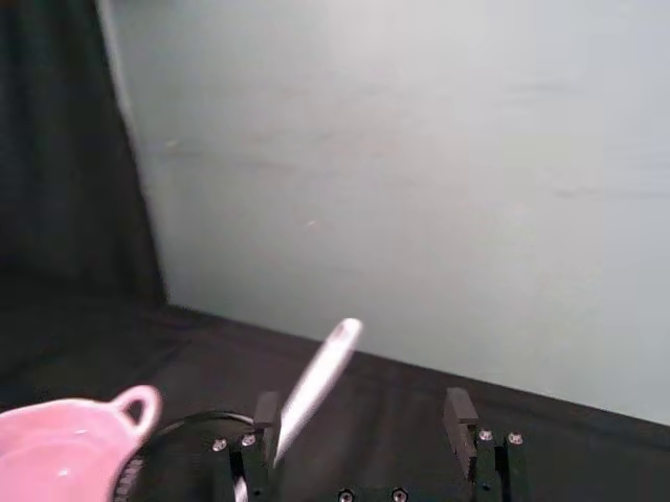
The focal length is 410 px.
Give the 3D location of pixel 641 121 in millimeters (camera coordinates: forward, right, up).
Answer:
(547, 411, 174)

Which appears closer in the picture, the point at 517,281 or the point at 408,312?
the point at 517,281

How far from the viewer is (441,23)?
0.589m

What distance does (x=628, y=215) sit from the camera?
595 millimetres

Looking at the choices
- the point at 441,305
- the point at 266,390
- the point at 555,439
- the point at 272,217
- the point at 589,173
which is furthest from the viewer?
the point at 272,217

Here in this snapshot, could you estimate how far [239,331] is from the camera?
1.731 feet

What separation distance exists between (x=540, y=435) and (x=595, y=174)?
1.309ft

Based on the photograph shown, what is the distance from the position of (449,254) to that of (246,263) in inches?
17.04

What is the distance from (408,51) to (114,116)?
1.938 feet

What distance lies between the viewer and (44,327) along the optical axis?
21.15 inches

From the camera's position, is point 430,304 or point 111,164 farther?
point 111,164

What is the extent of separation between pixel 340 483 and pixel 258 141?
61.0 cm

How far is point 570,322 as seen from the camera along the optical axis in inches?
27.15

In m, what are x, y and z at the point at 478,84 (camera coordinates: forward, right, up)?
(0.602, 0.212, 0.246)

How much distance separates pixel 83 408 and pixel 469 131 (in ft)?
1.961

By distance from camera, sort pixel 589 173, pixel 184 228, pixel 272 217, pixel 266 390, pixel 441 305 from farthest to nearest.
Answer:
1. pixel 184 228
2. pixel 272 217
3. pixel 441 305
4. pixel 589 173
5. pixel 266 390

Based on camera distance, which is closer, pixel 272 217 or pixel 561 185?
pixel 561 185

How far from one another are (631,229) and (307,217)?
20.84 inches

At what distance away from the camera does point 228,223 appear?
0.878 metres

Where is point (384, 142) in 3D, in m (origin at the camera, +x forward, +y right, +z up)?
(0.687, 0.084, 0.182)

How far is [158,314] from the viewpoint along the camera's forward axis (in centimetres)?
56.4

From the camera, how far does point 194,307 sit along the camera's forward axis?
1018 millimetres

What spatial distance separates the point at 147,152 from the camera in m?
0.889
